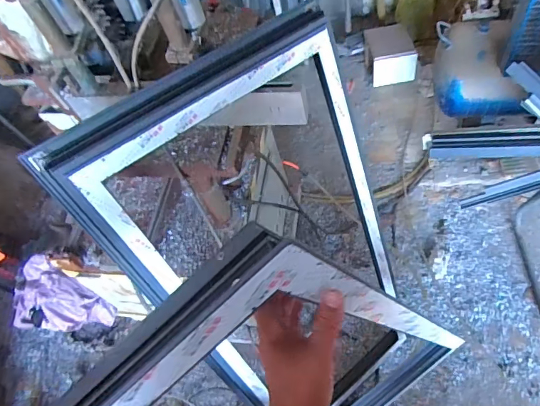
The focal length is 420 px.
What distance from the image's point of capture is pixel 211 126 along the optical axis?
89.1cm

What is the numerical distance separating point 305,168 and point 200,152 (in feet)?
4.396

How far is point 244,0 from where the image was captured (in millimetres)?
2487

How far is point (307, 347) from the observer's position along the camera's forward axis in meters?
0.383

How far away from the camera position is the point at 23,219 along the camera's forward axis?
2390mm

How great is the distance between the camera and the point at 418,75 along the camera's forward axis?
231.5cm

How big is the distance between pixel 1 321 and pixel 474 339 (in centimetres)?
195.3

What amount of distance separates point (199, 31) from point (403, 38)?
5.835ft

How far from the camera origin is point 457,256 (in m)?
1.683

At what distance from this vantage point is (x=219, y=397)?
1531 millimetres

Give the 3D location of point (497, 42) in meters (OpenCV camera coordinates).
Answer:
(0.944, -0.663, 1.661)

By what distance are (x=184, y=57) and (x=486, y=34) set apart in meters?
1.452

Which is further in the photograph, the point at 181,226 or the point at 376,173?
the point at 376,173

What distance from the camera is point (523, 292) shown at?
5.051 ft

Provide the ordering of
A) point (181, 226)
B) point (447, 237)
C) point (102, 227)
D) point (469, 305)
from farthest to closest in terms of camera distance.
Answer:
1. point (447, 237)
2. point (469, 305)
3. point (181, 226)
4. point (102, 227)

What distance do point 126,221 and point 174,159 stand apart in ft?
0.537

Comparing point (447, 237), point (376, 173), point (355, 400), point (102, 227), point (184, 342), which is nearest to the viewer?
point (184, 342)

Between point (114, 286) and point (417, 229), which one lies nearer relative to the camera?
point (114, 286)

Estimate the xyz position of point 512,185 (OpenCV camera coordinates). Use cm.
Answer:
(108.3, -7.7, 175.2)

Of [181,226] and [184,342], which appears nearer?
[184,342]

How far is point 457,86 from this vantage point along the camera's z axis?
166.3cm

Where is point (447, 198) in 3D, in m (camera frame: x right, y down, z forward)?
(0.818, -0.019, 1.847)

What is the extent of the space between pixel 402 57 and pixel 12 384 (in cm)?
232.7
